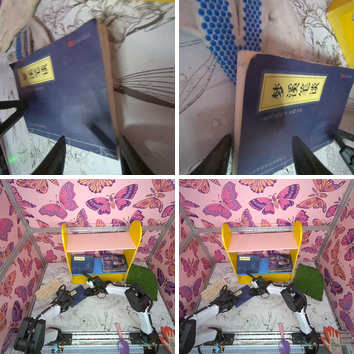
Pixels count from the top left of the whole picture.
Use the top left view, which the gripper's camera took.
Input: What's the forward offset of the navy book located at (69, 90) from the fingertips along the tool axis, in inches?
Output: About 1.8 inches, forward only.
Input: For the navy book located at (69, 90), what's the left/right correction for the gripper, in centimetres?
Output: 2.7 centimetres left, roughly.
